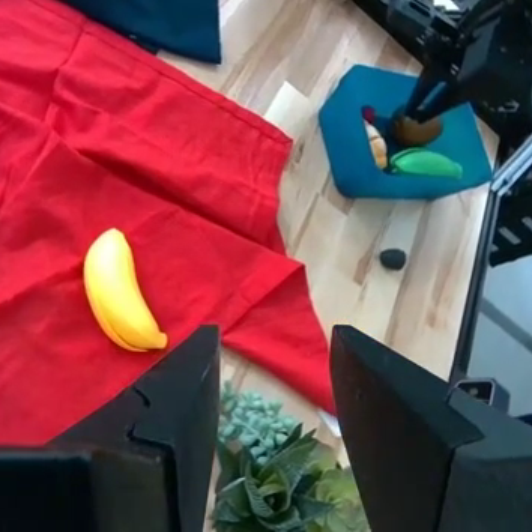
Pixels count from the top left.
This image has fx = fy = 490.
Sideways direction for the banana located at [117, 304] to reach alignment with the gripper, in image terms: right.
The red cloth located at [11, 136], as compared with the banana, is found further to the left in the image.
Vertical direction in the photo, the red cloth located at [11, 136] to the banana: down.
